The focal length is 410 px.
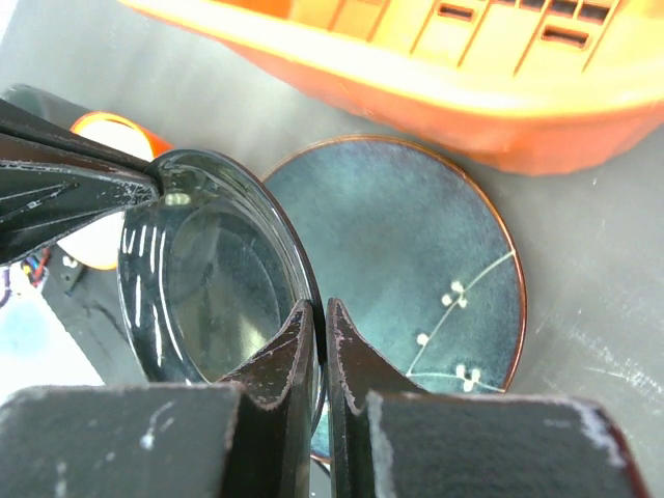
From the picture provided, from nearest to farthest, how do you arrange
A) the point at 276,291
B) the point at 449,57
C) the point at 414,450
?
the point at 414,450, the point at 276,291, the point at 449,57

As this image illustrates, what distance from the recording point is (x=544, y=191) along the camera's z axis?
0.237 meters

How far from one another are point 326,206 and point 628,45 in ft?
0.623

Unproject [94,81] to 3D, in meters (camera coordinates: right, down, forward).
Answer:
(-0.253, -0.182, 0.428)

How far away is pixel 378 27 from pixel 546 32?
10.2cm

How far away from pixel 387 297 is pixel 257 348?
10.9 cm

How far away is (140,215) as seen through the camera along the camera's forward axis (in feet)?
0.686

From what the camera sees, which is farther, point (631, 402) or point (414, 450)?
point (631, 402)

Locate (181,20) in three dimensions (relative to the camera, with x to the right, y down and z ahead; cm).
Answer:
(-5.4, -8.3, 14.3)

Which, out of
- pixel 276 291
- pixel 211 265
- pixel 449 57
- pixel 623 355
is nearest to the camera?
pixel 276 291

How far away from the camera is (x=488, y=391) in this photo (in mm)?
223

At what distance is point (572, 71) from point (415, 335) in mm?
173

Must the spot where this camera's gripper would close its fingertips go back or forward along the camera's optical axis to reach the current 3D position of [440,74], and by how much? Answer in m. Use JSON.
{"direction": "back", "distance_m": 0.050}

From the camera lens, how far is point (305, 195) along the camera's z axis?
0.946 feet

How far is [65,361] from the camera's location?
1.390 feet

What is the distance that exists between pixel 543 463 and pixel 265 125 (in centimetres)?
32.7

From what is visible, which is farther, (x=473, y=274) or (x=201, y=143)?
(x=201, y=143)

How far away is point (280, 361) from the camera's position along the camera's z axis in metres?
0.088

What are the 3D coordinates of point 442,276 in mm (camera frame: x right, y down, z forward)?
(68, 15, 250)

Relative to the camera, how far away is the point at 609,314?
22.0 centimetres

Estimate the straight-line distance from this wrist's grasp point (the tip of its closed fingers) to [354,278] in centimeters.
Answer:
13.0

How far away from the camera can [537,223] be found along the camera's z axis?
9.37 inches

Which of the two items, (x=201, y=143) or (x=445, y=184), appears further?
(x=201, y=143)

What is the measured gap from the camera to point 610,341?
21.9cm

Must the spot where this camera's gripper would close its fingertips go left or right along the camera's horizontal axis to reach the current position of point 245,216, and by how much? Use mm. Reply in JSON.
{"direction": "left", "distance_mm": 34}

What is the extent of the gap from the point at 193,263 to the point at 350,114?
163mm

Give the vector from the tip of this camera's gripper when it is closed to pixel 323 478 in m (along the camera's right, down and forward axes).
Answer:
(0.001, 0.044, -0.035)
